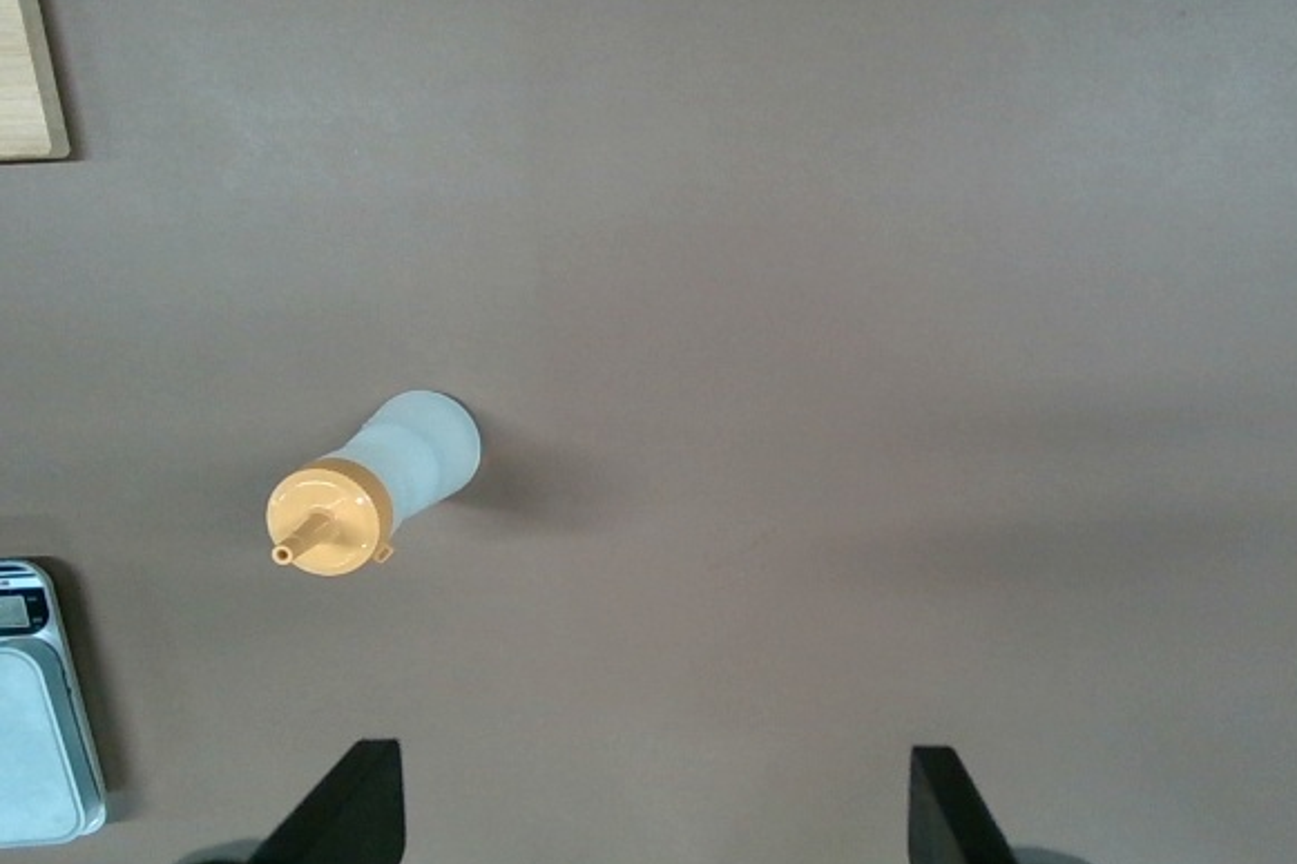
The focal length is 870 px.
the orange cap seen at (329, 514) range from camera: 40 cm
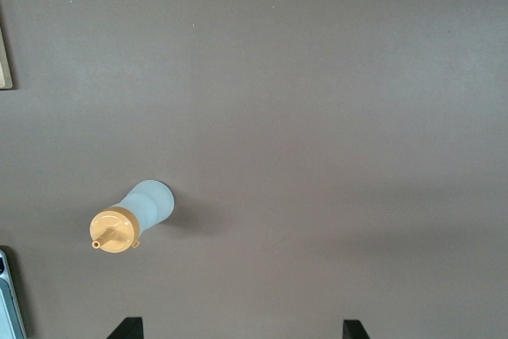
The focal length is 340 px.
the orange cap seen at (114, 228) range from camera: 40 cm
